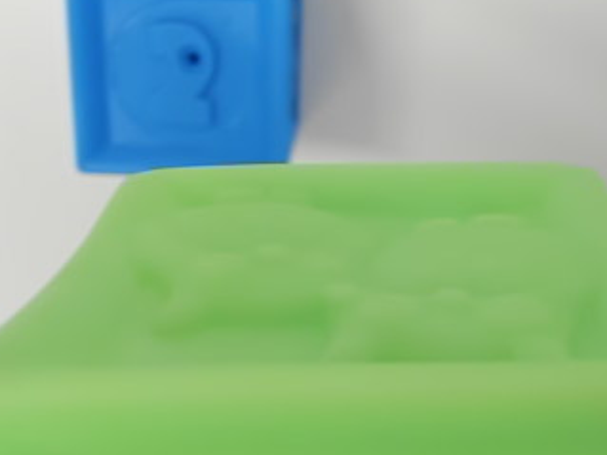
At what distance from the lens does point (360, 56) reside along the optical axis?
0.289m

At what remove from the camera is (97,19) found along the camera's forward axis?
0.242 metres

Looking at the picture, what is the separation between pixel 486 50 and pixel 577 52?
0.027m

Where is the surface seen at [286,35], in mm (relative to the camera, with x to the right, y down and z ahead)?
(-4, -48, 239)

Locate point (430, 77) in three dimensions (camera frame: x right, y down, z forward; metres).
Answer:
(0.039, -0.046, 0.289)

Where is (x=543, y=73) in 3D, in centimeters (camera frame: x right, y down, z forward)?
(7.3, -4.7, 28.6)

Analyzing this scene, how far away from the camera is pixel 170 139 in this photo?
0.818 feet

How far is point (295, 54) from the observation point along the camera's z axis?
0.265 m

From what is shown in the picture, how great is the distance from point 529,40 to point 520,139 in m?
0.031

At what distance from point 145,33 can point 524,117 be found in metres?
0.118

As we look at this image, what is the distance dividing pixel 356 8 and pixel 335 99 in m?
0.028

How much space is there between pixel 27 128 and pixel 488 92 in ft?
0.467

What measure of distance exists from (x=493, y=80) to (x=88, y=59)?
11.9 centimetres

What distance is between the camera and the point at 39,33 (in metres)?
0.296

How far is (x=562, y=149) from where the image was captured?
294 millimetres

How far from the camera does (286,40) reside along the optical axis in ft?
0.787

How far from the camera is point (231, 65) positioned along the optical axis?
242 mm

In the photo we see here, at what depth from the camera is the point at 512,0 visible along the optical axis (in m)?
0.280
